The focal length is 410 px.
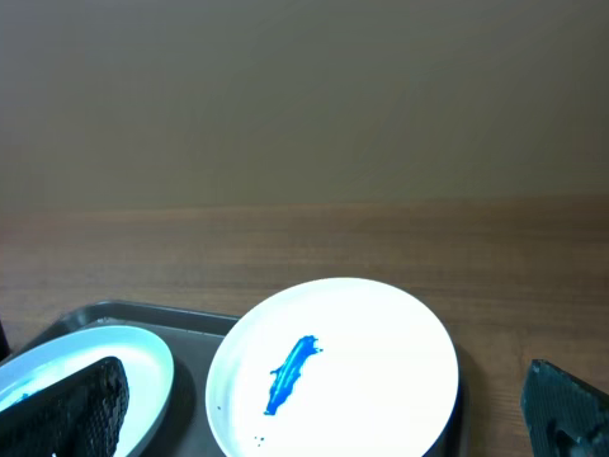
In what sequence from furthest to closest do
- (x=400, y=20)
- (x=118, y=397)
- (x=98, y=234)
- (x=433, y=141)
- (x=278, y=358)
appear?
(x=98, y=234) > (x=433, y=141) > (x=400, y=20) > (x=278, y=358) > (x=118, y=397)

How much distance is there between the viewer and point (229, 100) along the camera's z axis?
0.605 meters

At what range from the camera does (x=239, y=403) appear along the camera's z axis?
1.008 feet

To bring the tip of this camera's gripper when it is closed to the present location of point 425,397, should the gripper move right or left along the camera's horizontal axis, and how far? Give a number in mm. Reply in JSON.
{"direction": "right", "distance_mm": 79}

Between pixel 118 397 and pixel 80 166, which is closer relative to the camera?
pixel 118 397

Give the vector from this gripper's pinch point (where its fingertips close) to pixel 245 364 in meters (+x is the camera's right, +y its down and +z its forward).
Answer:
(-0.051, 0.075, 0.237)

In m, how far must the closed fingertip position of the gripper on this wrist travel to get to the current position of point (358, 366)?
0.239

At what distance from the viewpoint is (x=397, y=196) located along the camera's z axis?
2.016 feet

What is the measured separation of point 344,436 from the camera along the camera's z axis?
27.4 centimetres

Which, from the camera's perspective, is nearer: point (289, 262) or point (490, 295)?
point (490, 295)

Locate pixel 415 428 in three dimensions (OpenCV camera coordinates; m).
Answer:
(0.072, 0.130, 0.263)

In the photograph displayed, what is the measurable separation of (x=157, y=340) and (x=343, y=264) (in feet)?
0.707

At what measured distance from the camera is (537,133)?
525mm

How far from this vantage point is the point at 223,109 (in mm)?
614

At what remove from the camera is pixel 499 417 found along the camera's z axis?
0.909ft

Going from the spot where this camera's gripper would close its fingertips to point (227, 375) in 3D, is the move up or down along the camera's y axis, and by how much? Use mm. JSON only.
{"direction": "down", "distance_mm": 79}

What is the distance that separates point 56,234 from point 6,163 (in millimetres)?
192

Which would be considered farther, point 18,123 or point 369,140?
point 18,123

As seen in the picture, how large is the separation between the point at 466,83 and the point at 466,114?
4.1 cm

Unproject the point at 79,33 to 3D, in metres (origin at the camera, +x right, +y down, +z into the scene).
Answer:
(-0.326, -0.283, 0.609)

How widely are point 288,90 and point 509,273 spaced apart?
1.219 feet

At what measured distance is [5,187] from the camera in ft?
2.602

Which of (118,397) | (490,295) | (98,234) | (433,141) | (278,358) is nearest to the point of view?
(118,397)

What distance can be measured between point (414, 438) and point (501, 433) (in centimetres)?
6.3

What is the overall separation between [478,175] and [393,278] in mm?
236

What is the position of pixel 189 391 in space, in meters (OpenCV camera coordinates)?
(-0.093, 0.133, 0.340)

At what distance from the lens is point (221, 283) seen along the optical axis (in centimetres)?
48.5
